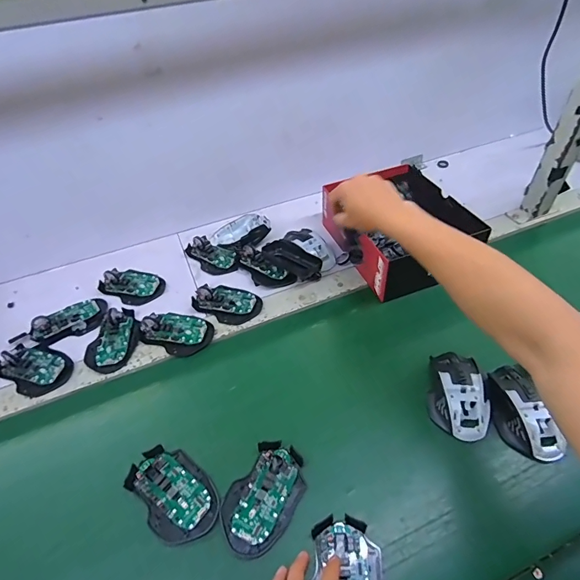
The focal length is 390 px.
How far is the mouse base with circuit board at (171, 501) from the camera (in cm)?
44.2
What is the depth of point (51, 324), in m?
0.604
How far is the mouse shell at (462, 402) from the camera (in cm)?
49.0
